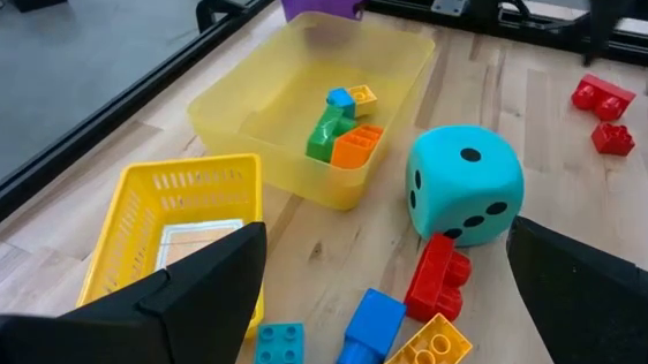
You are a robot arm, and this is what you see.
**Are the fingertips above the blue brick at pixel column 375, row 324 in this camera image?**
yes

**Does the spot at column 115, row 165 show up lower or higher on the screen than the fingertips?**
higher

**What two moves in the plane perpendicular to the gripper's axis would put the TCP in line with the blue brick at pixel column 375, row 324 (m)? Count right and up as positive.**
[0.004, -0.131]

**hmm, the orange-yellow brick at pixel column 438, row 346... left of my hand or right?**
right

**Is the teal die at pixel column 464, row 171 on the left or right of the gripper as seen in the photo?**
right

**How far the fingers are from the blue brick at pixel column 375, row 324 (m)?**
0.170

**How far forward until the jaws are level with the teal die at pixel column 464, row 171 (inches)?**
7.0

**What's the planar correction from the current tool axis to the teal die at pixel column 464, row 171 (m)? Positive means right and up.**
[0.075, -0.044]

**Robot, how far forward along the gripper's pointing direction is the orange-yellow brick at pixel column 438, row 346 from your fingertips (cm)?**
10.6

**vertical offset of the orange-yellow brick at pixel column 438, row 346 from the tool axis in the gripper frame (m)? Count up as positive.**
-0.148

